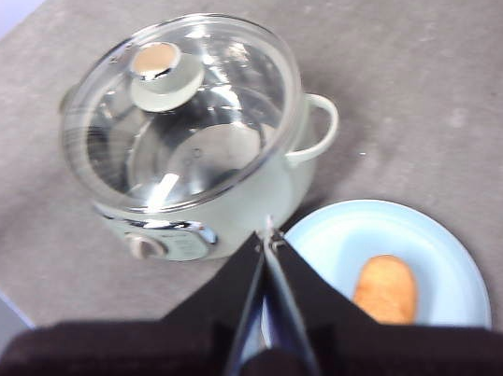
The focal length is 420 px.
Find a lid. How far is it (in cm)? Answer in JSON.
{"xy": [172, 134], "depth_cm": 52.2}
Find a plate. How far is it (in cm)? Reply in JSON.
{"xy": [340, 235], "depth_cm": 43.5}
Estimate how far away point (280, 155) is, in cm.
37.1
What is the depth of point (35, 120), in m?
0.637
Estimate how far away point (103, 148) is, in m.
0.436
